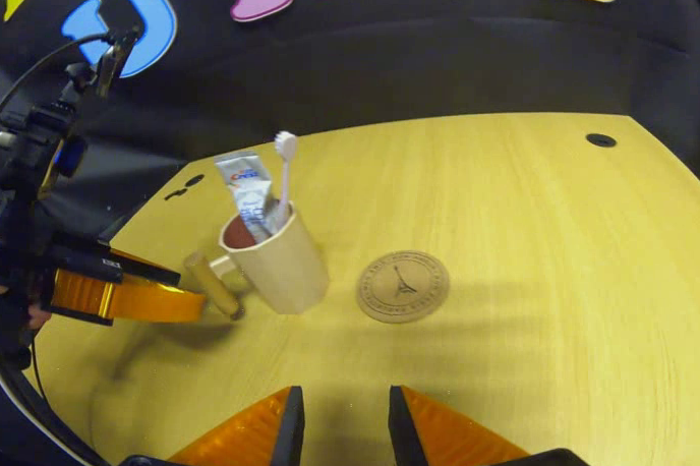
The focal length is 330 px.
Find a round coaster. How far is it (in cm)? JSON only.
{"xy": [402, 290], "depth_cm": 28.7}
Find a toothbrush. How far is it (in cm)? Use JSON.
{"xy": [284, 140], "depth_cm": 22.3}
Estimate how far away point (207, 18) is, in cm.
42.1
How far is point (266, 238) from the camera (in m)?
0.283
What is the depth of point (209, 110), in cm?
63.1
